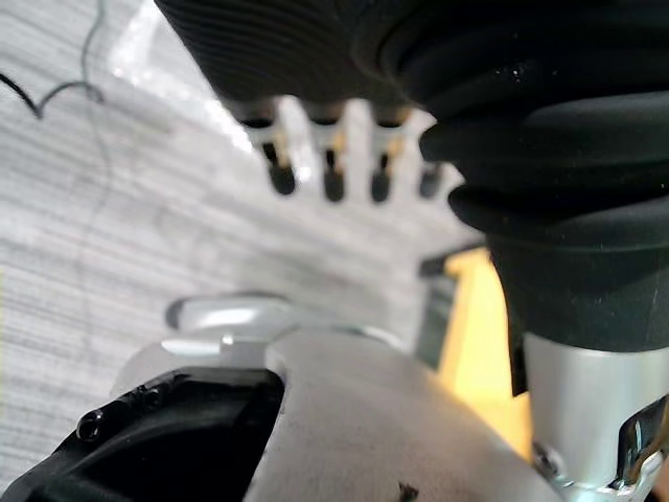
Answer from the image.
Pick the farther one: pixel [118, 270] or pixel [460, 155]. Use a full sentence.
From the camera's viewpoint, the farther of pixel [118, 270] and pixel [460, 155] is pixel [118, 270].
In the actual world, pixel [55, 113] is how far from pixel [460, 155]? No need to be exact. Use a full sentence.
The distance of pixel [55, 113] from pixel [460, 155] is about 629 mm.
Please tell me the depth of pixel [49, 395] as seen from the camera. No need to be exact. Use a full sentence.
Pixel [49, 395] lies at roughly 406 mm from the camera.
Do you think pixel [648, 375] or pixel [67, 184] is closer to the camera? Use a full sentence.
For pixel [648, 375] versus pixel [67, 184], closer to the camera is pixel [648, 375].
